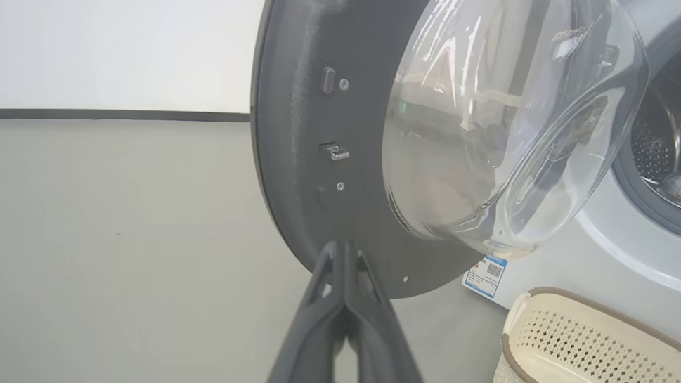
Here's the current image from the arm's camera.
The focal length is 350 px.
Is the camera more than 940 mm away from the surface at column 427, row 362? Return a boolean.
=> false
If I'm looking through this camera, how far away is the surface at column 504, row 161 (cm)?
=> approx. 25.4 cm
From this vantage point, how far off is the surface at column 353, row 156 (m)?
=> approx. 0.256 m
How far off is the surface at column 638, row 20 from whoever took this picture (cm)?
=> approx. 40.1 cm
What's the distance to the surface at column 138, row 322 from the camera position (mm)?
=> approx. 629 mm
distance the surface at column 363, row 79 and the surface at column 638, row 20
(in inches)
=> approx. 16.7 in
